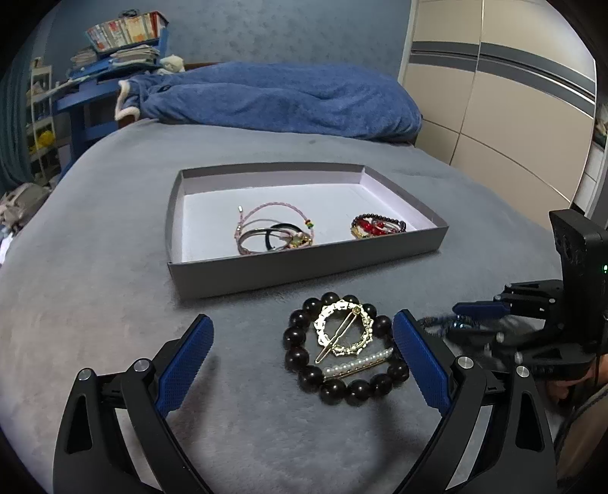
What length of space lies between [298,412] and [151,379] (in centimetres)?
8.1

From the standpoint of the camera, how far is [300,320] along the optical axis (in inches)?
5.90

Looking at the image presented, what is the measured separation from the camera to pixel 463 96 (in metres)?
1.053

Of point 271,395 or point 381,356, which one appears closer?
point 271,395

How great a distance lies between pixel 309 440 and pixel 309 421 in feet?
0.038

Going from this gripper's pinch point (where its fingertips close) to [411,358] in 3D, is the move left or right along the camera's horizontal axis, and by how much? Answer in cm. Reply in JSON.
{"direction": "right", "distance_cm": 4.7}

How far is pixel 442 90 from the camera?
1207 millimetres

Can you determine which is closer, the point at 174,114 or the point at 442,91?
the point at 174,114

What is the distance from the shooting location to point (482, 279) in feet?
0.758

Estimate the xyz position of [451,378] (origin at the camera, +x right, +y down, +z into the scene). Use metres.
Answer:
(0.051, 0.044, 0.061)

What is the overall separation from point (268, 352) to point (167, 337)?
0.068 metres

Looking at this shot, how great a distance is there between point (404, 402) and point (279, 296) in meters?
0.118

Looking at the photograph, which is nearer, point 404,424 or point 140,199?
point 404,424

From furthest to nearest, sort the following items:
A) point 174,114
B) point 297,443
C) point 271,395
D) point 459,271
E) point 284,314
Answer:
point 174,114 → point 459,271 → point 284,314 → point 271,395 → point 297,443

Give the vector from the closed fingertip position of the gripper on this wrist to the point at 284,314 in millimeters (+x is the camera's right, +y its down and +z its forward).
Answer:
(-14, 10, 31)

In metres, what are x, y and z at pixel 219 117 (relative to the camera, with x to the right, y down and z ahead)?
(-0.333, -0.527, 0.774)

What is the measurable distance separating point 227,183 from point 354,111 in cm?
85.7

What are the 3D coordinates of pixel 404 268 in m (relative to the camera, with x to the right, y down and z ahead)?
(0.102, 0.017, 0.224)

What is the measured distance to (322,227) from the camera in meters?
0.260

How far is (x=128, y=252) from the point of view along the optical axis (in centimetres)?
18.0

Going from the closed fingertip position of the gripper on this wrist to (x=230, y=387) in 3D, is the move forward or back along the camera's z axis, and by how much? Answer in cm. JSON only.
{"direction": "back", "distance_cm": 1.8}

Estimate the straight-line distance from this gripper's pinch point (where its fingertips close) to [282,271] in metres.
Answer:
0.047

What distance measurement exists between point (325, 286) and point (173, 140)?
613 millimetres

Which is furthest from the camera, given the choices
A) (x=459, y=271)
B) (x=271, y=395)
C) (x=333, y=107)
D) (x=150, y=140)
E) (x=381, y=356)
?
(x=333, y=107)

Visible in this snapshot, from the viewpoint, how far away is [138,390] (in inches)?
2.01

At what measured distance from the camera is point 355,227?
255 mm

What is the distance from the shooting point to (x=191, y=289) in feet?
0.483
